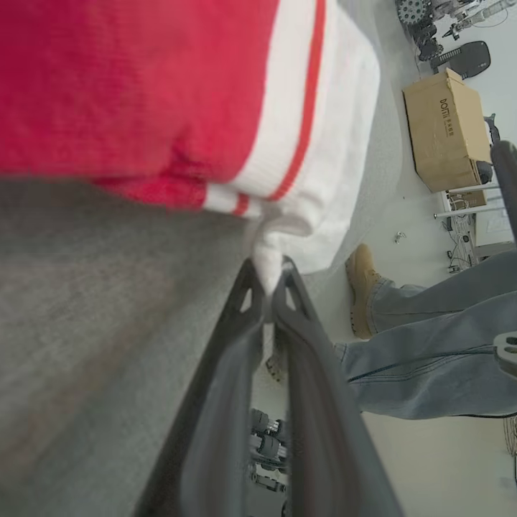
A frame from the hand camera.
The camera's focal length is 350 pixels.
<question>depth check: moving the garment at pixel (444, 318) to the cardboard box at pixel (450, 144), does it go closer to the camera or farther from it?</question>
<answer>farther</answer>
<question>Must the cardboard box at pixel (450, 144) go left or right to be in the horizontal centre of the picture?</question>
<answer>left</answer>
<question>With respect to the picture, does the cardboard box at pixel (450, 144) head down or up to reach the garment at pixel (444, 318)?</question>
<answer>down</answer>
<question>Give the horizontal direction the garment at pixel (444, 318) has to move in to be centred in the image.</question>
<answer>left</answer>
